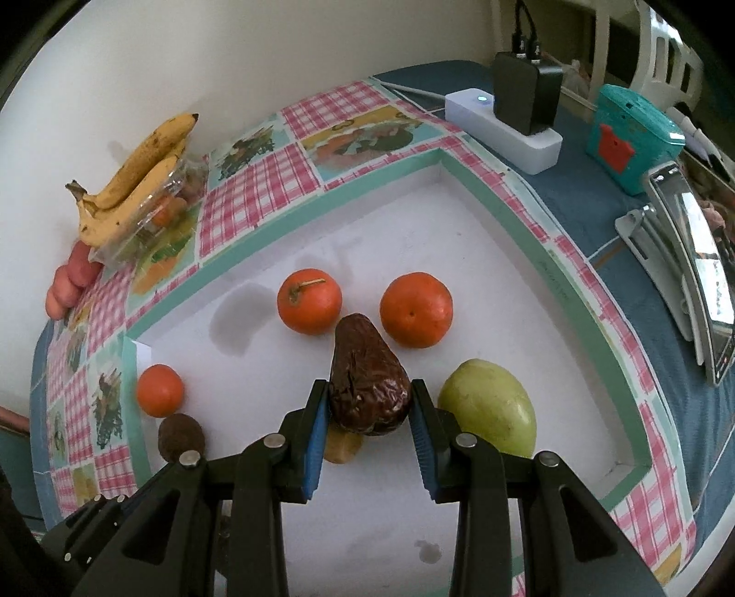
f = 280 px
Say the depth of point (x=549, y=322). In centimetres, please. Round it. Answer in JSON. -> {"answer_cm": 13}
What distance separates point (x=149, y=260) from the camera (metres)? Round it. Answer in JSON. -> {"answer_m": 0.25}
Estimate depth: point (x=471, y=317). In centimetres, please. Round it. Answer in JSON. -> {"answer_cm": 15}
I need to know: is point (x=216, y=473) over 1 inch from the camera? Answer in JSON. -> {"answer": true}
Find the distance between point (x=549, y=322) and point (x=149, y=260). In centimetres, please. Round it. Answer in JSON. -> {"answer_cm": 38}
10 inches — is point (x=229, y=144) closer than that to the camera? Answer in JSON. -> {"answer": false}
